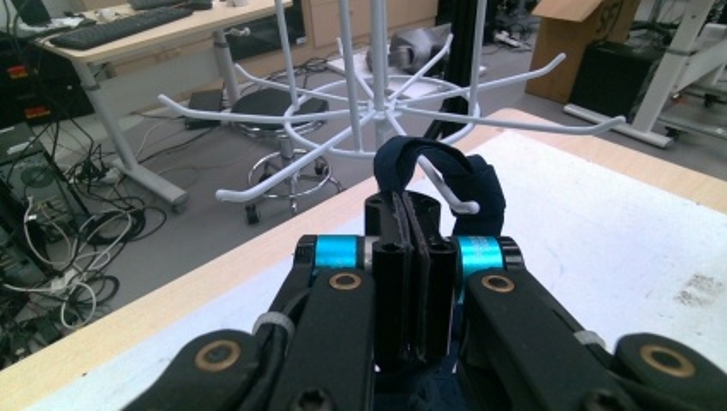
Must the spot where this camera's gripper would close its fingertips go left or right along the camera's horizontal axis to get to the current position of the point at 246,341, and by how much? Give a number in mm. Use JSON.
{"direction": "left", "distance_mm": 28}

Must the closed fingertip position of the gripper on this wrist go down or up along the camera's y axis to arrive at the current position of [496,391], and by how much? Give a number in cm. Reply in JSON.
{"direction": "down", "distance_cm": 2.7}

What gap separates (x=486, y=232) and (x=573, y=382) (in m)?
0.085

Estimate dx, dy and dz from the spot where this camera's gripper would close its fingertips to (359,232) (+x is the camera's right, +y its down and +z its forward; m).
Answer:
(-0.015, 0.022, 0.303)

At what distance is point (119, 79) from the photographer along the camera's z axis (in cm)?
146.6

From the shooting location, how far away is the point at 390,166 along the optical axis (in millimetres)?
125

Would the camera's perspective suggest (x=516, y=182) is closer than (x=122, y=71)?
Yes

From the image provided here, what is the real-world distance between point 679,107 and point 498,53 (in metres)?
1.289

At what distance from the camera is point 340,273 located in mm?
77

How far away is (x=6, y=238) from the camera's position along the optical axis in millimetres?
1116

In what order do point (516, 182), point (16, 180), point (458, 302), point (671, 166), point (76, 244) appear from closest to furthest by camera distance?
point (458, 302) < point (516, 182) < point (671, 166) < point (16, 180) < point (76, 244)

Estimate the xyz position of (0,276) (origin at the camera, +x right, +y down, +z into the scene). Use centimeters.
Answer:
(-110.4, 21.6, 112.7)

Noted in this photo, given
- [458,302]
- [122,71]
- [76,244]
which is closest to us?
[458,302]

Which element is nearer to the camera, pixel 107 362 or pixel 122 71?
pixel 107 362

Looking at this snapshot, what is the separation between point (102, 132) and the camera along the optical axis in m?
2.024

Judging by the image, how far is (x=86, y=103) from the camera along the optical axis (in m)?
2.190

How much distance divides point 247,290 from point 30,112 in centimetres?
251.8

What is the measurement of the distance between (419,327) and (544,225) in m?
0.377

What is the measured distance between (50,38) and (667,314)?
150.8 centimetres

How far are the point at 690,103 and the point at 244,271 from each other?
2438 millimetres

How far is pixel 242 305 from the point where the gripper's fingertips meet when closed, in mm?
279

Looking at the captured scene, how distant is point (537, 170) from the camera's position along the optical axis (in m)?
0.495

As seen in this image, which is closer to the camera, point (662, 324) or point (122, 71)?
point (662, 324)

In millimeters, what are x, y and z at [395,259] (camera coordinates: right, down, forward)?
(7, 12, 83)

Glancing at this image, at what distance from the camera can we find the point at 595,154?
0.542 m

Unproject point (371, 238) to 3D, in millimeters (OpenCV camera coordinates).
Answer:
(2, 8, 94)

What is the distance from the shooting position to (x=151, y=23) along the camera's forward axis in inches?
46.64
